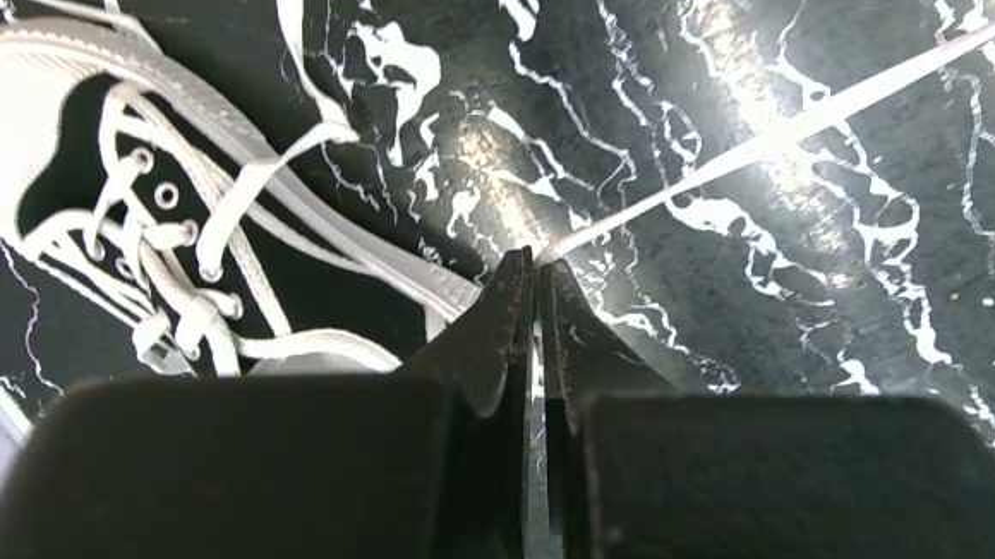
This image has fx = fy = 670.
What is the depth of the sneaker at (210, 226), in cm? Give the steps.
Physical size ≈ 9.3 cm
Opposite edges: (151, 367), (253, 127)
Apparent size = √((253 − 151)² + (367 − 127)²) = 261 px
Distance from the camera = focal length × physical size ÷ apparent size = 670 × 9.3 ÷ 261 = 23.9 cm
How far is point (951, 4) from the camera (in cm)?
26.0
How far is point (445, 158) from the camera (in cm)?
27.6
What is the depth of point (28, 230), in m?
0.242
